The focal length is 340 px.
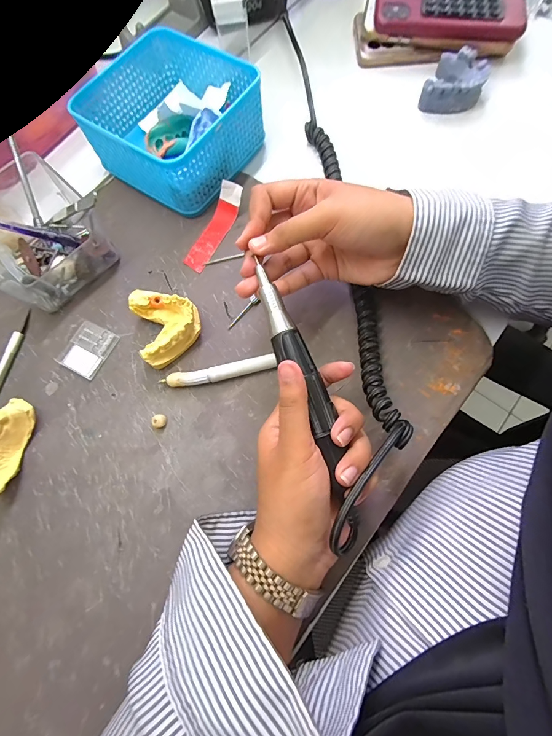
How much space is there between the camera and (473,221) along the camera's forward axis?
22.3 cm

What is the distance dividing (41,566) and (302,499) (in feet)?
0.686

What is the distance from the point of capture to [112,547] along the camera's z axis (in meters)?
0.252

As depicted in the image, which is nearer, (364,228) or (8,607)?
(364,228)

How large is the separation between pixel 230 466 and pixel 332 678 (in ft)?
0.452

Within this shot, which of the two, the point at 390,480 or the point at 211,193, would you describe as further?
the point at 211,193

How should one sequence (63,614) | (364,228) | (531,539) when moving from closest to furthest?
(531,539)
(364,228)
(63,614)

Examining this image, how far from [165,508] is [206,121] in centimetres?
32.1

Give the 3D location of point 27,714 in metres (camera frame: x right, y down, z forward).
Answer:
(-0.164, 0.229, 0.227)

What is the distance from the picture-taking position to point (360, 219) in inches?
8.40

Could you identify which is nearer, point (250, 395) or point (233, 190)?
point (250, 395)

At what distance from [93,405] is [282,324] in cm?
17.4

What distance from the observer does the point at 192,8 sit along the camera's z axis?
15.47 inches

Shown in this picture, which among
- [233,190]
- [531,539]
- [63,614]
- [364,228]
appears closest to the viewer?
[531,539]

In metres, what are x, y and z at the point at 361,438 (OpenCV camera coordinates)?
(0.055, 0.045, 0.221)

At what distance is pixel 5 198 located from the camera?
0.337 metres

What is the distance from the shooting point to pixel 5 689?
232 millimetres

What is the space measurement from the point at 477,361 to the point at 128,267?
315 millimetres

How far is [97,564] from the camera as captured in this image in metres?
0.249

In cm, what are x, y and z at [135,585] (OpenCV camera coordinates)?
(-10.0, 15.5, 24.5)

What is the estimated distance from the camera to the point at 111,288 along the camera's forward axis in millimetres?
315

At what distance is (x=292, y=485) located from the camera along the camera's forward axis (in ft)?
0.642

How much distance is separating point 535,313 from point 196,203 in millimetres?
297
